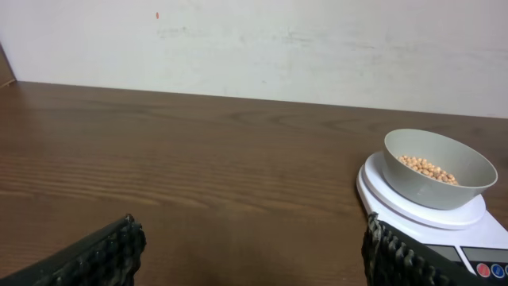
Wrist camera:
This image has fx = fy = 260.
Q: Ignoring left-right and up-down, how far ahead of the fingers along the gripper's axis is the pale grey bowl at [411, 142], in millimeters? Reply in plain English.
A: The forward offset of the pale grey bowl at [411, 142] from the gripper's fingertips along the approach axis is 251 millimeters.
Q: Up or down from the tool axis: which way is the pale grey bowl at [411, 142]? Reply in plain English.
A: For pointing at the pale grey bowl at [411, 142], the required vertical shift in gripper coordinates is down.
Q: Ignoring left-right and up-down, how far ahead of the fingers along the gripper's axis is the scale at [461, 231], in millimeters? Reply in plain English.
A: The forward offset of the scale at [461, 231] from the gripper's fingertips along the approach axis is 143 millimeters.
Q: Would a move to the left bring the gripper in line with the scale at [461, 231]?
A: no
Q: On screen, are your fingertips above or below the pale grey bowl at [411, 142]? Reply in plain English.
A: In the 2D image, the fingertips are below the pale grey bowl at [411, 142].
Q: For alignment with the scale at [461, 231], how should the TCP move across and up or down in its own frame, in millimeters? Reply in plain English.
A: To center the scale at [461, 231] on the tool axis, the gripper moves 231 millimeters to the right and 142 millimeters down.
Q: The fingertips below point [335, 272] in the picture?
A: No.
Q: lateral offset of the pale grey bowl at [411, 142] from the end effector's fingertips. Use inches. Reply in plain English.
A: The left-right offset of the pale grey bowl at [411, 142] with respect to the end effector is 8.5 inches to the right.
